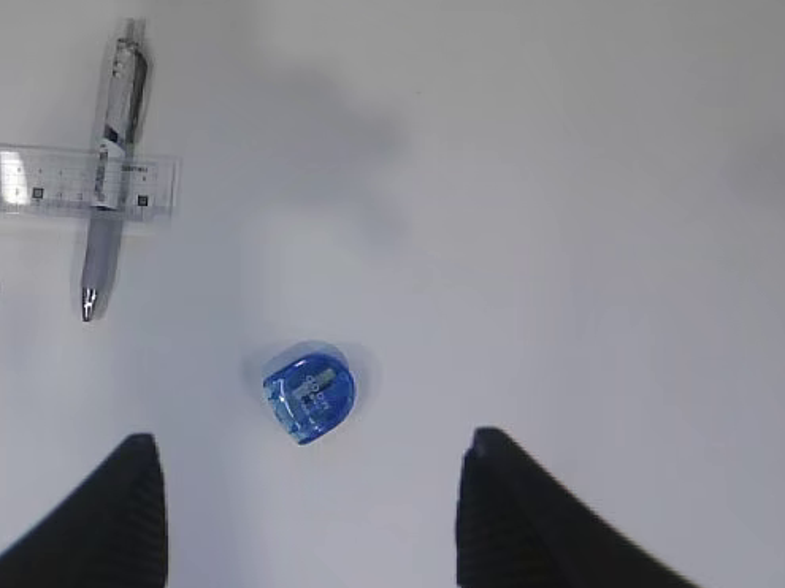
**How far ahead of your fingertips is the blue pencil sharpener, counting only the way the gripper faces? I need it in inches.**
8.3

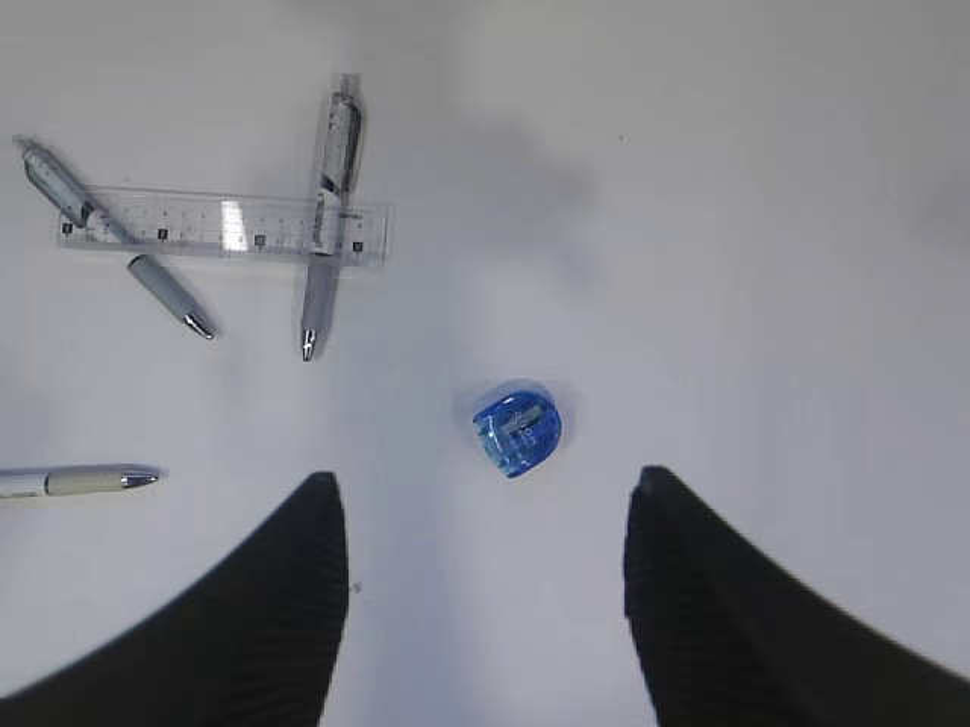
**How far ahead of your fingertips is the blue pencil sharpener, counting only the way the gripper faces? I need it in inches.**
8.3

